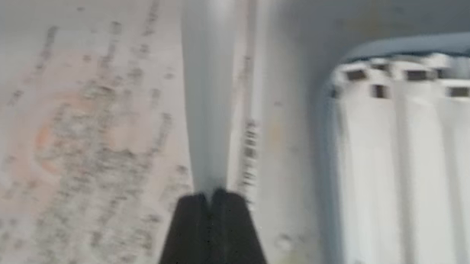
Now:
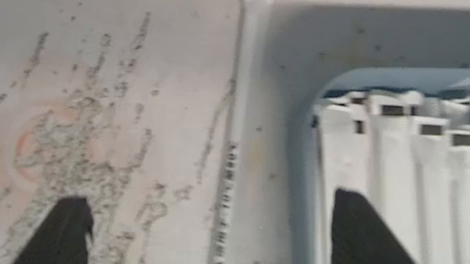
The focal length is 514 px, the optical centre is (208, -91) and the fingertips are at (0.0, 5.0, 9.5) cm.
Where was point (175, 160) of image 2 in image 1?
[196, 141]
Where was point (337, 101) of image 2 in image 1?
[357, 68]
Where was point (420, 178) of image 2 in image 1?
[449, 142]
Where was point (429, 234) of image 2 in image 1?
[461, 196]
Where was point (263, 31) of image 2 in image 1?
[277, 4]
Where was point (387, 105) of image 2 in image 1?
[410, 71]
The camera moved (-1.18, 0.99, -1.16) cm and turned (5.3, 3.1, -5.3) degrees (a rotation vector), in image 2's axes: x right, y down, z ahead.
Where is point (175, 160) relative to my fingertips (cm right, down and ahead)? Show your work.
Match in image 1: (196, 141)
Lens distortion: small
With the camera's turn undone = (196, 141) rotated by (-5.3, -3.1, 5.3) degrees = (142, 198)
Shift in y = 198 - 160 = 38 px
Pixels from centre = 198 - (-91) = 289 px
Depth = (focal length * move down - pixels from centre * move ahead) / shift = (514 * 0.99 - 289 * (-1.16)) / 38 = (508.86 - (-335.24)) / 38 = 844.1 / 38 = 22.2 cm
Right of the camera ≈ -1.4 cm
Down from the camera ≈ 10.1 cm
Offset = (right, down, depth) - fingertips = (-1.4, 10.1, 22.2) - (0.0, 5.0, 9.5) = (-1.4, 5.1, 12.7) cm
Between the fingers? no
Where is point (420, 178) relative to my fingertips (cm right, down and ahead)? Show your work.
Match in image 1: (449, 142)
Lens distortion: small
With the camera's turn undone = (449, 142) rotated by (-5.3, -3.1, 5.3) degrees = (402, 217)
Shift in y = 217 - 178 = 39 px
Pixels from centre = 217 - (-91) = 308 px
Depth = (focal length * move down - pixels from centre * move ahead) / shift = (514 * 0.99 - 308 * (-1.16)) / 39 = (508.86 - (-357.28)) / 39 = 866.14 / 39 = 22.2 cm
Right of the camera ≈ 9.2 cm
Down from the camera ≈ 10.9 cm
Offset = (right, down, depth) - fingertips = (9.2, 10.9, 22.2) - (0.0, 5.0, 9.5) = (9.2, 5.9, 12.7) cm
Between the fingers? no
